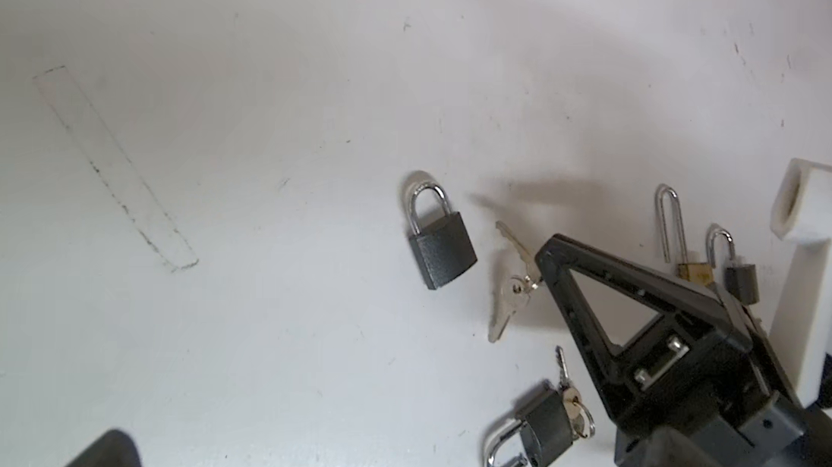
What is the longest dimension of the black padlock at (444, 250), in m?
0.051 m

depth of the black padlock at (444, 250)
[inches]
10.4 in

